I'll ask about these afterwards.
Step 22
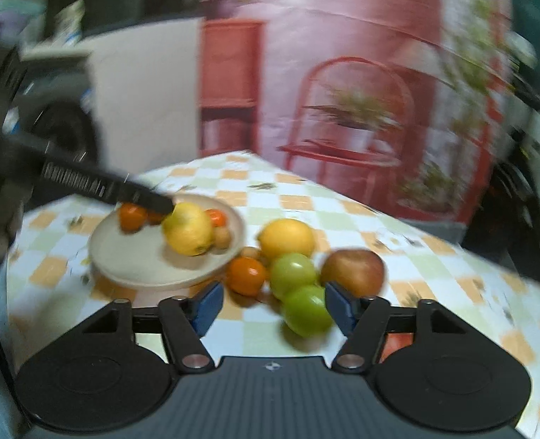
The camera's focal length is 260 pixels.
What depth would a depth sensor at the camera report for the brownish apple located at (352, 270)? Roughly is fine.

215 mm

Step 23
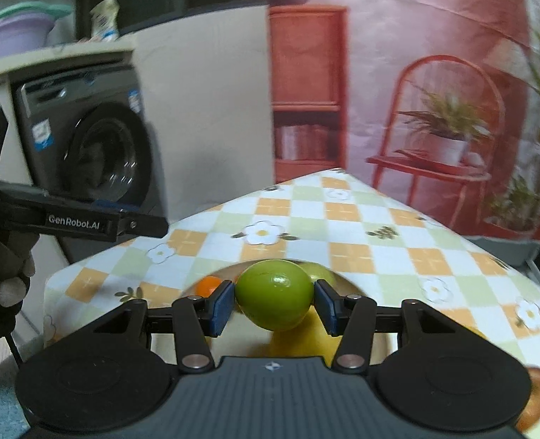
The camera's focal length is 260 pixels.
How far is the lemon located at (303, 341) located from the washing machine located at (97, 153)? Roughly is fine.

1128 mm

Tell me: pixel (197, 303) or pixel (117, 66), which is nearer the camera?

pixel (197, 303)

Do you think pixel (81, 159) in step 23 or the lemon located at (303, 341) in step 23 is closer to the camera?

the lemon located at (303, 341) in step 23

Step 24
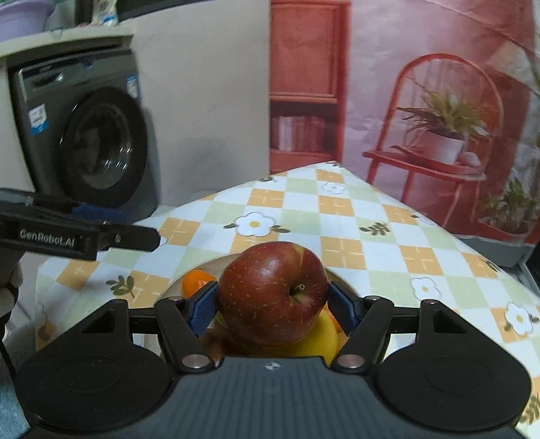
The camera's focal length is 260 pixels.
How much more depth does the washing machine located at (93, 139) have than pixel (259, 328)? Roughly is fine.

781 mm

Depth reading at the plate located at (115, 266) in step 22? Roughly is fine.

258 mm

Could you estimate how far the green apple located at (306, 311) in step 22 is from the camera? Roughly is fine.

196 mm

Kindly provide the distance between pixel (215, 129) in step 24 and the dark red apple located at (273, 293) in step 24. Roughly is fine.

1044 mm

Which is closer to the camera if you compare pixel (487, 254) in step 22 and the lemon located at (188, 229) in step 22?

the lemon located at (188, 229) in step 22

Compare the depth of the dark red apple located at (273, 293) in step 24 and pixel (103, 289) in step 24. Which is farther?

pixel (103, 289) in step 24

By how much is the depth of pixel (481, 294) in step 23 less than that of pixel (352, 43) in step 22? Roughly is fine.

453 mm

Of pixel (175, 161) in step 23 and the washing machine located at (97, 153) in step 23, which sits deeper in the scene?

pixel (175, 161) in step 23

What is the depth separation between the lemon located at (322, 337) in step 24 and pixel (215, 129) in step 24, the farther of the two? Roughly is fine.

894 mm

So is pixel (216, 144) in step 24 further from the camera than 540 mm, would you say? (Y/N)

Y

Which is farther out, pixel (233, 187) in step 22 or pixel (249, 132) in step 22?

pixel (249, 132) in step 22

